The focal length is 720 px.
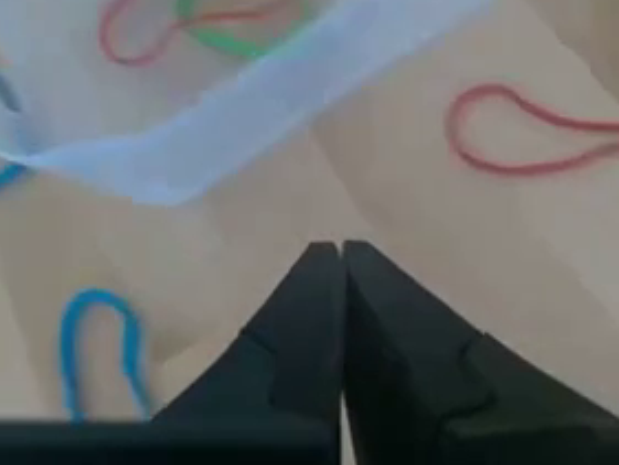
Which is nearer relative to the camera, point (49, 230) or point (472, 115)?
point (472, 115)

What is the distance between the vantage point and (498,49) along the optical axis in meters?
0.261

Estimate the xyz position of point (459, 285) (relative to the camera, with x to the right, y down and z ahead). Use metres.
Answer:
(0.049, 0.017, 0.243)

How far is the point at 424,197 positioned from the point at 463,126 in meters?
0.030

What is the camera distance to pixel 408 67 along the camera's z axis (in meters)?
0.268

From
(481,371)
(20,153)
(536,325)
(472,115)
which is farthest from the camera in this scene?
(472,115)

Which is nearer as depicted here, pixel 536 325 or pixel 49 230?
pixel 536 325

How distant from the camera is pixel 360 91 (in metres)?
0.271

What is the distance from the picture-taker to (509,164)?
249 mm

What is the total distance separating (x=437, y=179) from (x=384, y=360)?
182mm

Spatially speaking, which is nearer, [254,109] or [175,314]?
[254,109]

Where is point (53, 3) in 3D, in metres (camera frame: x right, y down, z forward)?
(-0.122, -0.109, 0.328)

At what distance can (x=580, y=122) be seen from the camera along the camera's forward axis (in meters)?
0.245

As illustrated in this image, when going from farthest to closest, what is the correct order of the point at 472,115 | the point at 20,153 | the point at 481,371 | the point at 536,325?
1. the point at 472,115
2. the point at 536,325
3. the point at 20,153
4. the point at 481,371

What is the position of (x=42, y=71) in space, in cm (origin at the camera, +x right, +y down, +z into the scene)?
(-12.3, -7.4, 31.8)

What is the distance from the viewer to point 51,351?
0.277 m

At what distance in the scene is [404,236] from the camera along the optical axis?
25.2cm

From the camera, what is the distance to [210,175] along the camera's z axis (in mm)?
271

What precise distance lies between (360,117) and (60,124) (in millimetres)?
134

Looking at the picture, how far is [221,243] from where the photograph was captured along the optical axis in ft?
0.886

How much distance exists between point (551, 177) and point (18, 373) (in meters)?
0.211

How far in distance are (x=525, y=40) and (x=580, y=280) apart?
0.089 meters

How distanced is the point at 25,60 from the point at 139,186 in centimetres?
10.9
